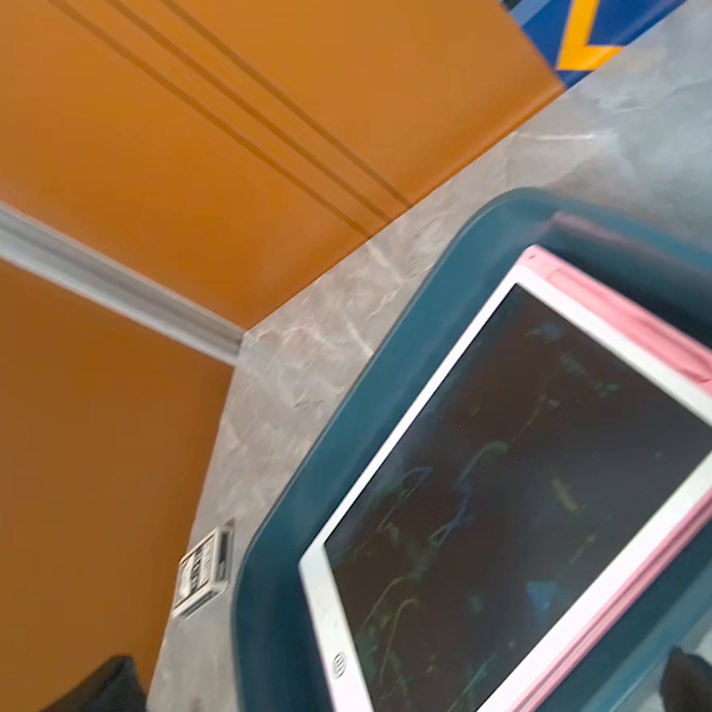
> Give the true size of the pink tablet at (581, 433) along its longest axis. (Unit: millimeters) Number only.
286
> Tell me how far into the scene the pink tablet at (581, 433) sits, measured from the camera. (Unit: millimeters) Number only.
276
